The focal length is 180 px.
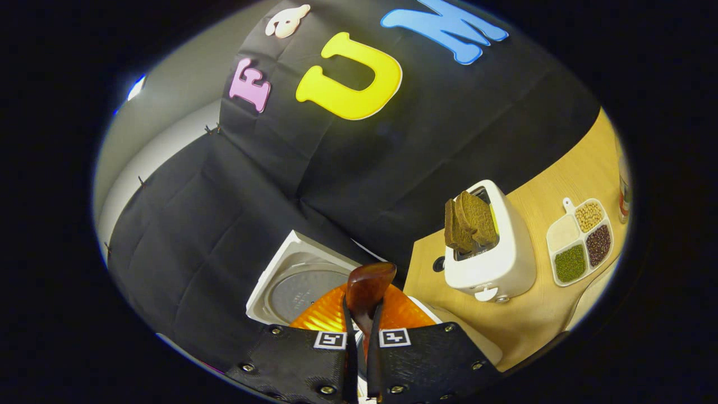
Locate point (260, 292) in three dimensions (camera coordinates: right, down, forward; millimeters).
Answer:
(-162, 160, 228)

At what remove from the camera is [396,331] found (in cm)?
6.5

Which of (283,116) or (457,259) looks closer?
(457,259)

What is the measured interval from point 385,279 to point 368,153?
493 mm

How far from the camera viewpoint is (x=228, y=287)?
23.17 inches

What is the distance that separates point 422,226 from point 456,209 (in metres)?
0.376

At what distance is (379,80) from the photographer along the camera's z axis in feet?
1.204

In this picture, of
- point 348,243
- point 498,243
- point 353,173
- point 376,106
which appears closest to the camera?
point 498,243

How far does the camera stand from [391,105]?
40.8cm

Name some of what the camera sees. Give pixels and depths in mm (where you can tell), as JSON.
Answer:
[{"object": "white divided dish", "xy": [580, 241]}, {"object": "open lid", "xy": [303, 283], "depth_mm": 252}, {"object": "white toaster", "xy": [493, 258], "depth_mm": 186}, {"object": "wooden spoon", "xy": [367, 289], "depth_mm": 92}, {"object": "wooden table", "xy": [538, 314]}]

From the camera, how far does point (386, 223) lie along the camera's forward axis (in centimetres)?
66.1

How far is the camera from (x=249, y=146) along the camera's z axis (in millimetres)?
598

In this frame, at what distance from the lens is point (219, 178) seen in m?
0.644

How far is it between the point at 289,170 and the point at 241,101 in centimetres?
44.9

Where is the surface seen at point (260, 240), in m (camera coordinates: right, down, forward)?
(-0.452, 0.185, 0.714)

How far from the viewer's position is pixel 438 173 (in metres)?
0.486

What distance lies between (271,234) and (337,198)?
13.46 inches

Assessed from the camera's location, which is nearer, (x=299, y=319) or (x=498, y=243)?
(x=299, y=319)
